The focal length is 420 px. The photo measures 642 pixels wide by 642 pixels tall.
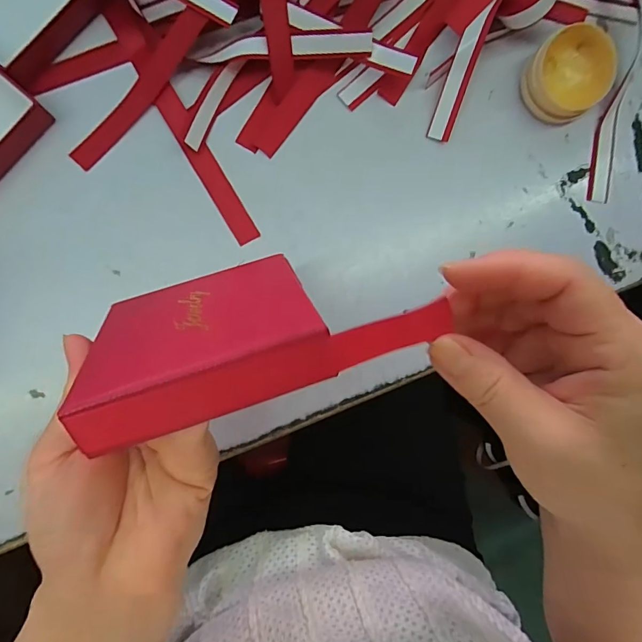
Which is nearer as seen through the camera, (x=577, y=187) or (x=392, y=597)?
(x=392, y=597)

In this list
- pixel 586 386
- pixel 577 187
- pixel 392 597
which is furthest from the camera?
pixel 577 187

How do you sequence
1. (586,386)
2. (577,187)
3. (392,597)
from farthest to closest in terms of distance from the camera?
(577,187), (392,597), (586,386)

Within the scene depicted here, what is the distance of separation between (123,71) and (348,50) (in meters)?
0.15

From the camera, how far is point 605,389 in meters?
0.14

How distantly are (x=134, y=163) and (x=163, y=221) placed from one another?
0.04m

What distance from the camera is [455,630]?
0.21m

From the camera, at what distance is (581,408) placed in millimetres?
143

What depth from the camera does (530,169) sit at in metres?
0.30

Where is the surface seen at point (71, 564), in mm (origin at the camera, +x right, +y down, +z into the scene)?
(-90, 88, 152)

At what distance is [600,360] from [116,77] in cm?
31.0

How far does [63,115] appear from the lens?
26.8 centimetres

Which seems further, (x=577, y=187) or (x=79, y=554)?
(x=577, y=187)

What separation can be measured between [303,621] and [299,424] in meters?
0.11

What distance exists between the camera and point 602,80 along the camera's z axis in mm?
284

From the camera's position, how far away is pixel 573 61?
0.28 metres

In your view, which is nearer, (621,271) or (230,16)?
(230,16)

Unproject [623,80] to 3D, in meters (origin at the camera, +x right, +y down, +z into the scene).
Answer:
(0.210, -0.167, 0.292)

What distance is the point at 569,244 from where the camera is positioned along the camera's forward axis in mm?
300

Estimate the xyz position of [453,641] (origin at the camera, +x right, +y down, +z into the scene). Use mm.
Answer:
(65, 158, 206)

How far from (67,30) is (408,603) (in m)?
0.39

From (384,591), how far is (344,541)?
2.03 inches

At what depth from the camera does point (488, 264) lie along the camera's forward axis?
14.3 cm
